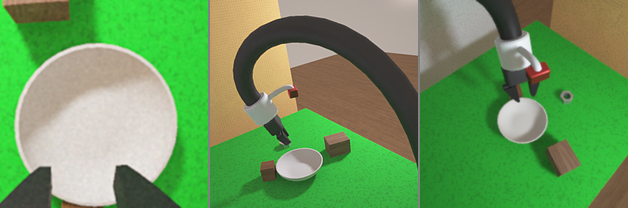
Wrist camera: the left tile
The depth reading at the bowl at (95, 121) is 24.2 centimeters.
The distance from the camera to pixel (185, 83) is 25.9 centimeters.
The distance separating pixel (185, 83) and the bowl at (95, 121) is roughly 10.7 centimeters.
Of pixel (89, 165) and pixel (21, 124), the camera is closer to pixel (21, 124).
